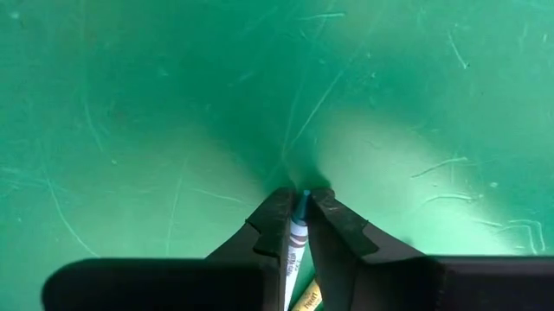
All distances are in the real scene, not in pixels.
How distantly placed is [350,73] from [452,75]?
3.1 cm

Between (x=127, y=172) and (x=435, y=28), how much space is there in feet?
0.33

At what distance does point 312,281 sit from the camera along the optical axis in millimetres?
121

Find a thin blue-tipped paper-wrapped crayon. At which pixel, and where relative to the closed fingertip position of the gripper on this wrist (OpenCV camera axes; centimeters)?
(298, 226), offset (-0.3, 0.8, -0.5)

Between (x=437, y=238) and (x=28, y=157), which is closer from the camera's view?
(x=28, y=157)

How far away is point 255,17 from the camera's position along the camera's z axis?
0.07 m

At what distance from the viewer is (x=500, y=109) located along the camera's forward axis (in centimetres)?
8.8

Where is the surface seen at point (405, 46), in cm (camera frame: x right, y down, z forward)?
(3.5, -3.0, 7.7)

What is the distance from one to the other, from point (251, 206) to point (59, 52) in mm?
72

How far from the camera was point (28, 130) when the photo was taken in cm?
8.2

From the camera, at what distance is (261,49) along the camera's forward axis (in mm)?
75

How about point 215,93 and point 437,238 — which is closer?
point 215,93

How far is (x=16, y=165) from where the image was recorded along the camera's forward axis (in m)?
0.09

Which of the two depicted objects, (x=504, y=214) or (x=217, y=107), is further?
(x=504, y=214)

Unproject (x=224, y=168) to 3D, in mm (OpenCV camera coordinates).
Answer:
(-17, 5, 92)

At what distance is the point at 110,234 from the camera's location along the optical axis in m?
0.10

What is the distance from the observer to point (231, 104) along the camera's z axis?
0.08m

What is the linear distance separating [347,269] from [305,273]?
0.06 meters
